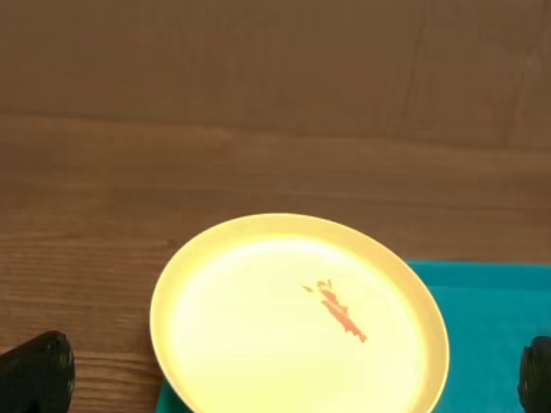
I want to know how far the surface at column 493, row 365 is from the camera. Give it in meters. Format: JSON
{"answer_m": 0.303}
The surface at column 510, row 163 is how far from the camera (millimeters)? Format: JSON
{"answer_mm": 581}
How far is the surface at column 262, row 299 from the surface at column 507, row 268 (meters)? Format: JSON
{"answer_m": 0.207}
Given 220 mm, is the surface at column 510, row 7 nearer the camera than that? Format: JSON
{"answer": false}
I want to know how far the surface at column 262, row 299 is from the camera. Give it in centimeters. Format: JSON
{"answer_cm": 31.8}
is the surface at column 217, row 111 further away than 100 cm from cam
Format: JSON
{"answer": false}
